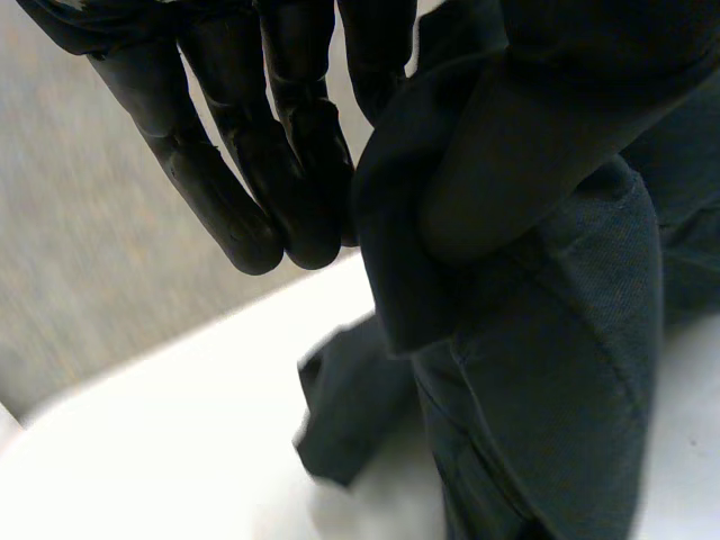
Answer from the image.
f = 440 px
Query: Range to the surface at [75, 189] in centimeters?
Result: Depth: 59.2cm.
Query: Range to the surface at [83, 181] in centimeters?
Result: I'd estimate 59.3cm.
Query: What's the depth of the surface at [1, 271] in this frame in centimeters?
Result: Approximately 59.1cm.
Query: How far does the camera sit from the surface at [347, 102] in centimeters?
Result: Somewhere near 69.8cm.
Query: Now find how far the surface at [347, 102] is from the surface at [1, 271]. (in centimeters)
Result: Roughly 54.6cm.
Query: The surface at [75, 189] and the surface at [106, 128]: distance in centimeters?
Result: Looks like 9.2cm.
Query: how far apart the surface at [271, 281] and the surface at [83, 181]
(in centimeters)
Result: Around 30.3cm, point to point.
